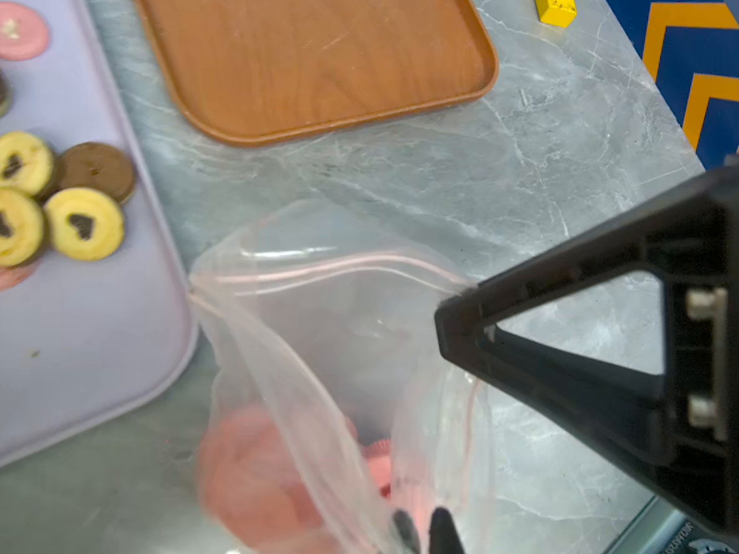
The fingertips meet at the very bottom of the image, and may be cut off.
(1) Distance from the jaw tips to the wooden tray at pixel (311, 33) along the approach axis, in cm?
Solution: 25.0
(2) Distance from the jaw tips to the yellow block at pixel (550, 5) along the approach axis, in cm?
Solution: 35.1
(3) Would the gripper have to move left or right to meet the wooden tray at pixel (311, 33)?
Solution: left
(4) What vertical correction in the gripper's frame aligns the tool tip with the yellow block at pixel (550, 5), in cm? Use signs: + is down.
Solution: -13.5
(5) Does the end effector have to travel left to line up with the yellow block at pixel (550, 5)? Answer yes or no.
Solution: No.
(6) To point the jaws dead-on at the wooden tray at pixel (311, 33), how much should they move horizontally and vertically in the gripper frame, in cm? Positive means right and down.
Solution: -7.3, -10.8
